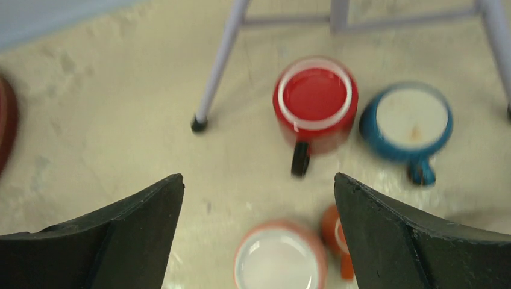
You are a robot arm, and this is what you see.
Operator: If the blue mug were pushed directly away from the centre of the photo, which way would it move in the image, left or right?
Robot: right
Operator: Hit the blue mug from its right side, as seen in the image: would it move toward the picture's middle?
Robot: yes
